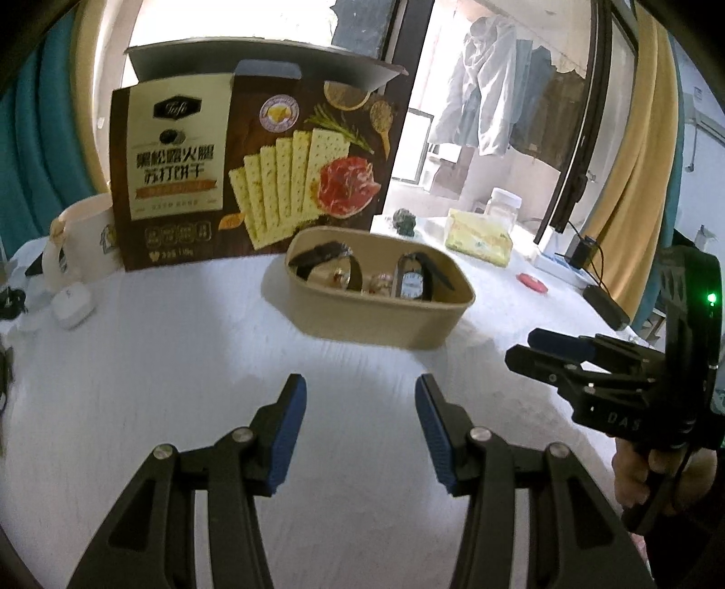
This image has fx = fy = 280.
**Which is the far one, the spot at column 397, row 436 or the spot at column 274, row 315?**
The spot at column 274, row 315.

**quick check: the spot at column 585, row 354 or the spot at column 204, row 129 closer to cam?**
The spot at column 585, row 354.

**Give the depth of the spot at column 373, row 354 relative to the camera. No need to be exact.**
9 inches.

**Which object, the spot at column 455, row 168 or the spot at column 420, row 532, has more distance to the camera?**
The spot at column 455, row 168.

